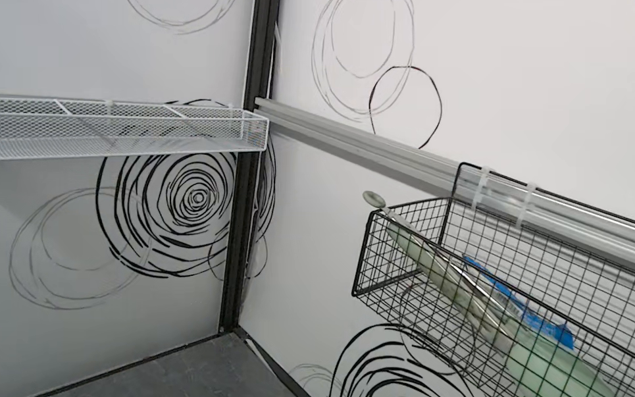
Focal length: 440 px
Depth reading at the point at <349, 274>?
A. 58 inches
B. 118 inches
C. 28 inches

C

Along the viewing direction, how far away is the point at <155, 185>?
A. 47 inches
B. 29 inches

B

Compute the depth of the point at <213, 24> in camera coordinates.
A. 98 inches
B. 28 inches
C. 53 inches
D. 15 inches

B

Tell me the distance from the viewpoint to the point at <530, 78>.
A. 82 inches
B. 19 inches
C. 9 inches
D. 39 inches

B

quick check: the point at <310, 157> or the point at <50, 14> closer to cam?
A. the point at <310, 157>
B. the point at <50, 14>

B

